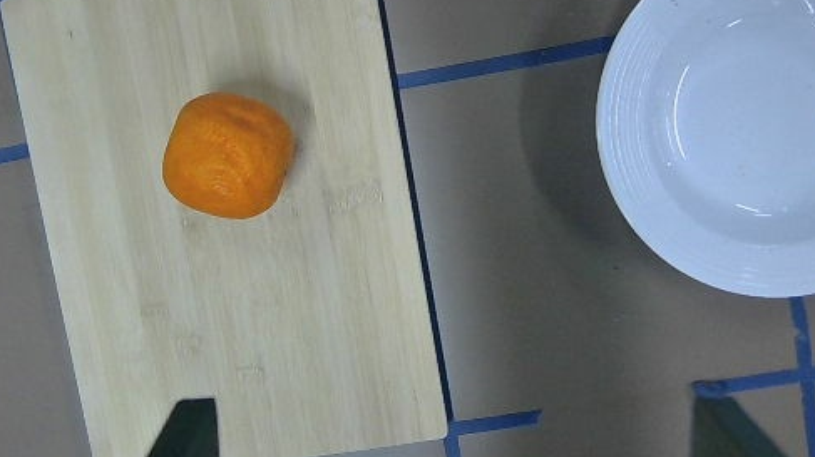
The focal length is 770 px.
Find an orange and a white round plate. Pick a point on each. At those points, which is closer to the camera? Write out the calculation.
Orange: pixel (228, 153), depth ≈ 44.5 cm
White round plate: pixel (757, 126), depth ≈ 49.4 cm
Comparison: 44.5 < 49.4
Answer: orange
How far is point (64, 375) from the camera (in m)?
0.535
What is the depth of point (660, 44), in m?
0.470
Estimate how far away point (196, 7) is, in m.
0.501
